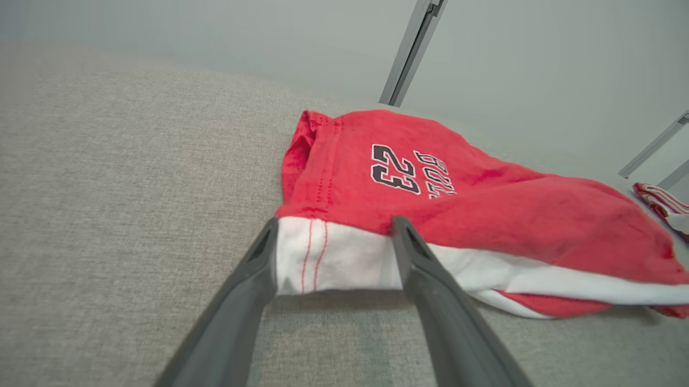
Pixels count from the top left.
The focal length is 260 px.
quick q: the point at 459,257 farther from cam than the point at 91,21? Return a boolean.
Answer: false
Which of the point at 327,118 or the point at 185,45 is the shorter distance from the camera?
Answer: the point at 327,118
Is the point at 520,309 further away from the camera than the point at 438,248? Return a boolean.
Answer: true
Could you tell me how far apart the point at 438,248 and the point at 91,21 really are? Give it in mm.
Answer: The distance is about 702 millimetres.
How much distance separates the camera from the point at 452,167? Give it in mm.
Answer: 192 millimetres or so.
